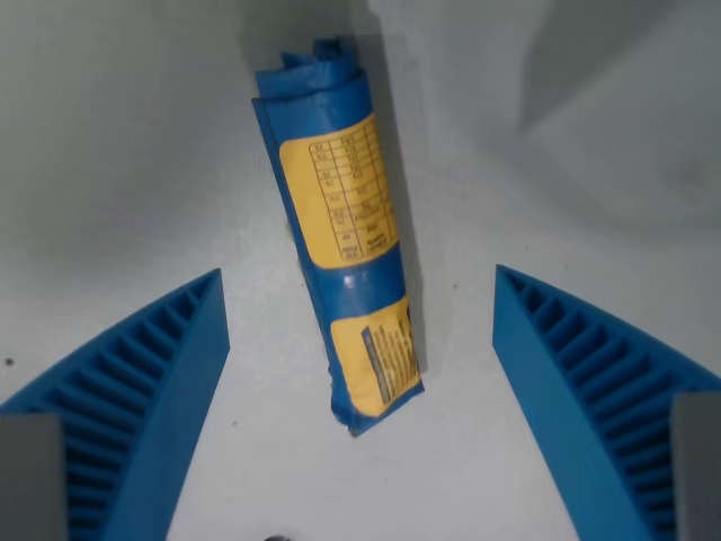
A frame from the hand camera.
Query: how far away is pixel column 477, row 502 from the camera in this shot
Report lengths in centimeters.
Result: 33.5
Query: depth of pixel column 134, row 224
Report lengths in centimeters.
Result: 26.2
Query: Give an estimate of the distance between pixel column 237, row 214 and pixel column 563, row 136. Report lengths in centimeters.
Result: 12.6
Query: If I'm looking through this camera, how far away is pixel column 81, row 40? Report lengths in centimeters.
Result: 23.1
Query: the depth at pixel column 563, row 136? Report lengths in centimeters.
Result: 25.2
